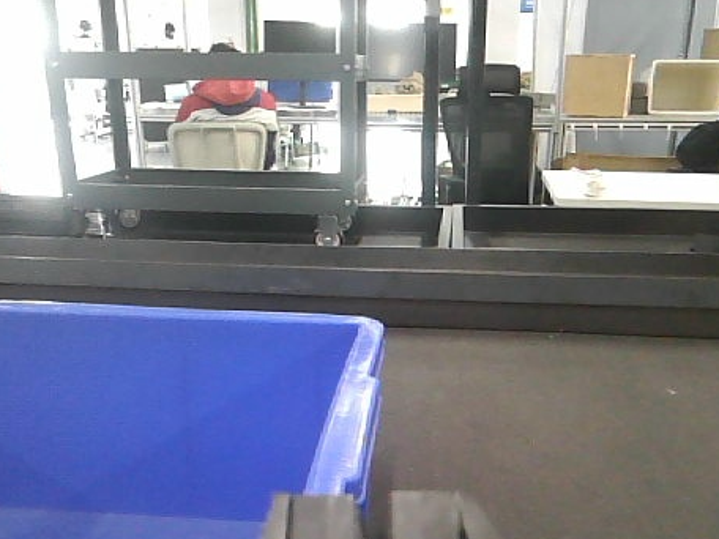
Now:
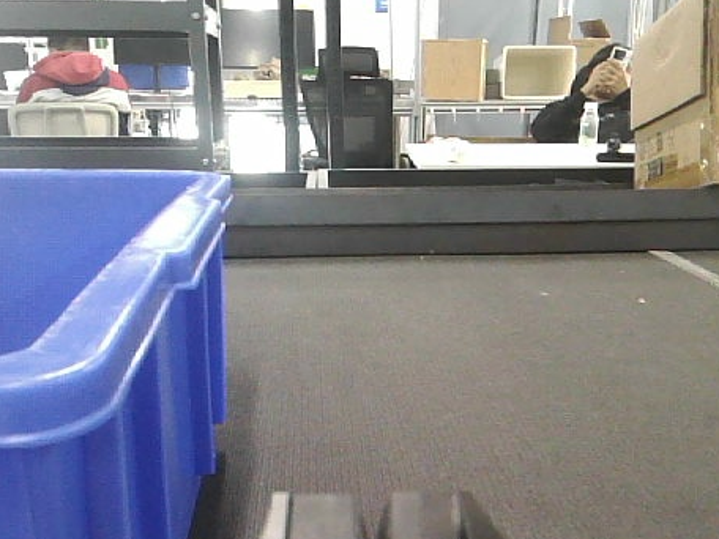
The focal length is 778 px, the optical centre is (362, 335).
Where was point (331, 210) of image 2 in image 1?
[467, 288]
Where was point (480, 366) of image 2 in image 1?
[601, 479]
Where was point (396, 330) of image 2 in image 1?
[523, 426]
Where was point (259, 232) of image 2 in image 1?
[398, 303]
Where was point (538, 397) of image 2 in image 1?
[655, 525]
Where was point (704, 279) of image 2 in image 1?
out of view
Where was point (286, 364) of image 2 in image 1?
[420, 460]
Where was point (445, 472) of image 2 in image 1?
out of view
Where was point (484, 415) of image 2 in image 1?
out of view
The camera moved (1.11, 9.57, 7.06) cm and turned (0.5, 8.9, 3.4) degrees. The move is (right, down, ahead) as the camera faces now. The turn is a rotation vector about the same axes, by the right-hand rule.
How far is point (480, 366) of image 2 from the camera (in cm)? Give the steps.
Same point in image 1: (601, 479)
Lens distortion: small
Corrected for the turn = (601, 479) rotated by (-0.5, -8.9, -3.4) degrees = (482, 470)
Shift in y = 470 - 366 = 104 px
Pixels from centre = 470 - 335 = 135 px
Depth = (focal length · move down - pixels from centre · move ahead) / shift = (778 · 9.57 - 135 · 7.06) / 104 = (7445.46 - 953.1) / 104 = 6492.36 / 104 = 62.4 cm
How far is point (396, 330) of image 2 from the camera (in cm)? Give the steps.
Same point in image 1: (523, 426)
Lens distortion: small
Corrected for the turn = (523, 426) rotated by (-0.5, -8.9, -3.4) degrees = (405, 425)
Shift in y = 425 - 330 = 95 px
Pixels from centre = 425 - 335 = 90 px
Depth = (focal length · move down - pixels from centre · move ahead) / shift = (778 · 9.57 - 90 · 7.06) / 95 = (7445.46 - 635.4) / 95 = 6810.06 / 95 = 71.7 cm
